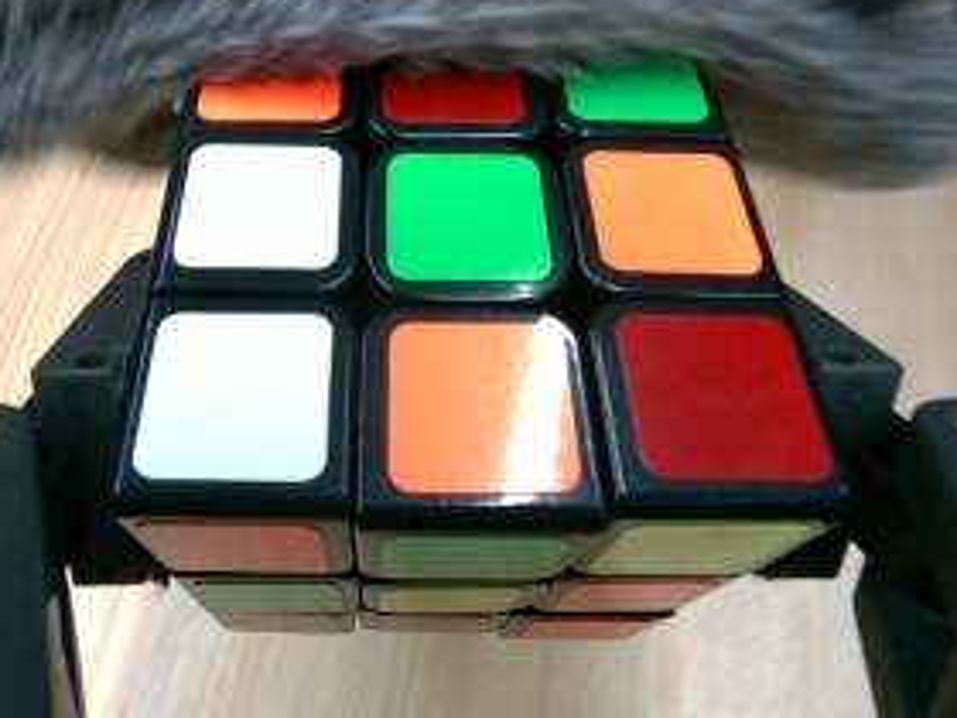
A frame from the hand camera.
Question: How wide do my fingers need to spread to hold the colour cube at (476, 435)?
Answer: about 0.063 m

